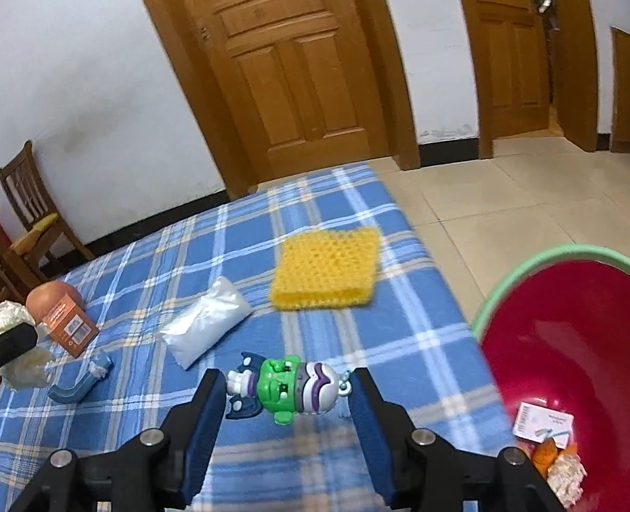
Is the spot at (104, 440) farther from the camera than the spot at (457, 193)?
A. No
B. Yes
A. No
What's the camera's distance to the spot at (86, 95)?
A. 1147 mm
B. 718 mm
A. 1147 mm
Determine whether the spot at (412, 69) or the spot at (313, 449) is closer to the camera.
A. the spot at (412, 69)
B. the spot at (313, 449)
B. the spot at (313, 449)
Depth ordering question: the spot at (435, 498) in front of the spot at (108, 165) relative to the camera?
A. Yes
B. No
A. Yes
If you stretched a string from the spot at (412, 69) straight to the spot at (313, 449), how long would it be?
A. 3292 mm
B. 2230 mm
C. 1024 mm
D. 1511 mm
D. 1511 mm
